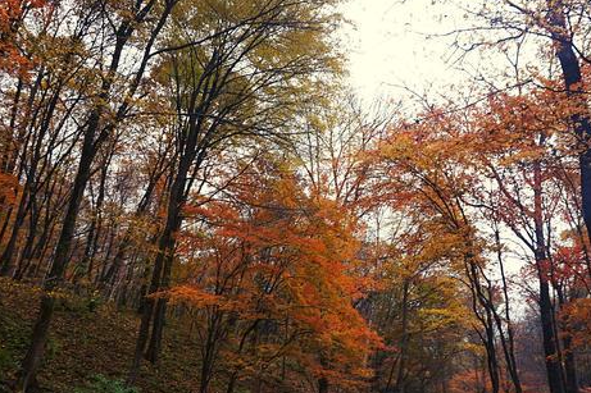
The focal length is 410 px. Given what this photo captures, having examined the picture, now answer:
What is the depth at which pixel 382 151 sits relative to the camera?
8.44 meters

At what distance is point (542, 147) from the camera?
23.5ft

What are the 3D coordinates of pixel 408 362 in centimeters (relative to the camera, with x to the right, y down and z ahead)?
(734, 1084, 2505)

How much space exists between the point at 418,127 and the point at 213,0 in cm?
699

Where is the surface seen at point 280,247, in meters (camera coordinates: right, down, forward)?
(-0.35, 1.29, 10.12)

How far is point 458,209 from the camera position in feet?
28.6

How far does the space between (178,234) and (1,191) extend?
21.8ft

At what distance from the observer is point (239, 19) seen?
38.2 ft

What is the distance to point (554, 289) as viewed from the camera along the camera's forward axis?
1061 cm

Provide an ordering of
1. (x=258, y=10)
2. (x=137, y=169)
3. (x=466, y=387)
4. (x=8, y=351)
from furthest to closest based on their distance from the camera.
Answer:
(x=466, y=387) → (x=137, y=169) → (x=258, y=10) → (x=8, y=351)

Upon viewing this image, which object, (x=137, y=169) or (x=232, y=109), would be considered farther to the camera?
(x=137, y=169)

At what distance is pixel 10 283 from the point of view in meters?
13.0

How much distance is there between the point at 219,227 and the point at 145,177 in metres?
15.6

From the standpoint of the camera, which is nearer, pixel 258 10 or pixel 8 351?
pixel 8 351

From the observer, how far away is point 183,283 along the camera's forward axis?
12421 millimetres

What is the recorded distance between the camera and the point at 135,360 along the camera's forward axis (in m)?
9.69

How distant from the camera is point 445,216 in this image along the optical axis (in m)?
8.69

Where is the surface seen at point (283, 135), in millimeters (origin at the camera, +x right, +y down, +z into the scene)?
(-250, -1542, 10543)

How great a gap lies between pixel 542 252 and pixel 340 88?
790 centimetres

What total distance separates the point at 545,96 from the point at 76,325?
1416 cm

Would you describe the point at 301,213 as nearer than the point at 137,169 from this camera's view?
Yes

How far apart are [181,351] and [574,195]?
14.6m

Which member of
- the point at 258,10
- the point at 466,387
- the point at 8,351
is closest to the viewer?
the point at 8,351
